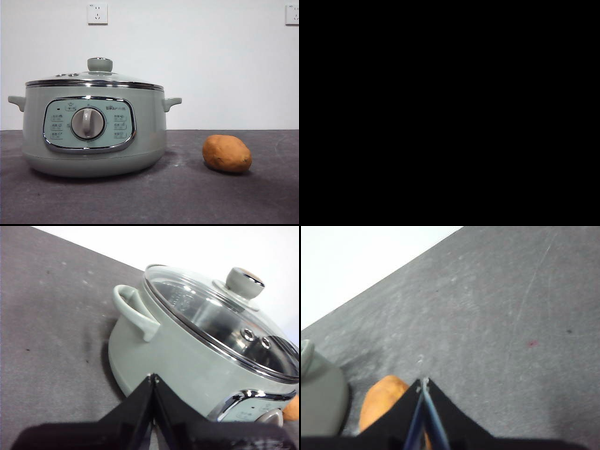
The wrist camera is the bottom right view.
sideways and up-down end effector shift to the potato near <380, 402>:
Left by 43 mm / down by 89 mm
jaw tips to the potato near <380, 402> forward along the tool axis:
110 mm
